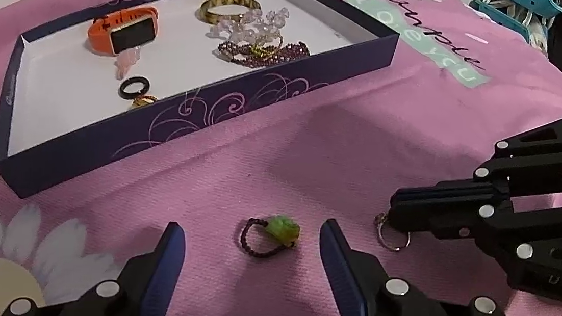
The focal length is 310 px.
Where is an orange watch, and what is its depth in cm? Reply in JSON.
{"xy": [128, 29], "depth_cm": 23.6}
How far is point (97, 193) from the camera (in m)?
0.15
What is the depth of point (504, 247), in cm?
8.7
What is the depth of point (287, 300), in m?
0.12
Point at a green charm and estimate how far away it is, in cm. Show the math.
Pixel: (281, 227)
Opposite edges: (269, 218), (298, 239)
Span in pixels = sqrt((298 - 269)^2 + (239 - 218)^2) = 36 px
Actual span: about 1.6 cm
Depth = focal length * actual span / span in pixels = 310 * 1.6 / 36 = 13.8 cm
